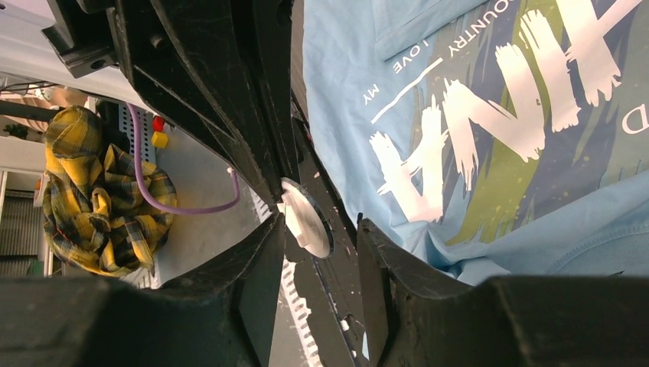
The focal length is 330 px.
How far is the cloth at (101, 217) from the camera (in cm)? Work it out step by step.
Physical span ≈ 29.4 cm
Edge pixels: (45, 134), (136, 269)
Apparent span = √((136 − 45)² + (269 − 134)²) = 163 px
Distance = focal length × physical span ÷ apparent span = 330 × 29.4 ÷ 163 = 59.5 cm
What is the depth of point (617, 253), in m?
0.20
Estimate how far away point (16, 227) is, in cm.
322.3
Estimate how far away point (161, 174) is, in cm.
66.9
